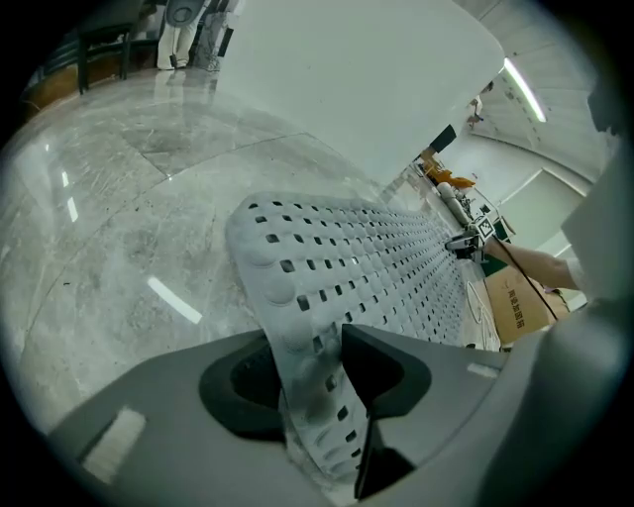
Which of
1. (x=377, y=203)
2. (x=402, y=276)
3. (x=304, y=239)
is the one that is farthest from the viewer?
(x=377, y=203)

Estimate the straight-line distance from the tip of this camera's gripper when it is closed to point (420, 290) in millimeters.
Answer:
145

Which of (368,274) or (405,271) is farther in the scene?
(405,271)

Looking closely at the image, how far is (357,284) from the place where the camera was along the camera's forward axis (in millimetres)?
134

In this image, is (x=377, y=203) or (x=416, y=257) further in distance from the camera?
(x=377, y=203)

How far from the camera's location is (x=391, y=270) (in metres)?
0.166

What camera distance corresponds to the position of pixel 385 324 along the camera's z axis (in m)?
0.130

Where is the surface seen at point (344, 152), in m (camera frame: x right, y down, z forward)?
(0.080, -0.293, 0.390)

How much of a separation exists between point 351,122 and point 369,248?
379 millimetres

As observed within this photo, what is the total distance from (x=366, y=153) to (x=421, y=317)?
0.422 metres

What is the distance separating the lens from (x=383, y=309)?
0.136 m

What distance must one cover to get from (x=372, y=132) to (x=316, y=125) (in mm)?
161

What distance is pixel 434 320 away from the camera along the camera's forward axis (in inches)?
6.26

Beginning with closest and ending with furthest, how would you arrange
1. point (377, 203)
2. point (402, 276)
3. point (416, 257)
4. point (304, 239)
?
point (304, 239) → point (402, 276) → point (416, 257) → point (377, 203)

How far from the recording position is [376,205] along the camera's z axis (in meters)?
0.308

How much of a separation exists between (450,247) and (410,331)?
48.6cm

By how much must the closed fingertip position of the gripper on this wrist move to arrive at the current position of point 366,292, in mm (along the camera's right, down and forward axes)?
(38, -15, 25)

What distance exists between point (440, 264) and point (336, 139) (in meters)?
0.421

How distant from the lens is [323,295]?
11.7 centimetres

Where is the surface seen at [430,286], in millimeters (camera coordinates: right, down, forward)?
(172, 52, 192)

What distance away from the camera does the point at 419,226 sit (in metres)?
0.359

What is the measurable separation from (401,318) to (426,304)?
0.060 m

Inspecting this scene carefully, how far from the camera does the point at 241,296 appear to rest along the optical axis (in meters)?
0.112

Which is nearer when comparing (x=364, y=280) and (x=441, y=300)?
(x=364, y=280)

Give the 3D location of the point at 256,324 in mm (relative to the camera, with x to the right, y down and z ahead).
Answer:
(-48, 57, 107)
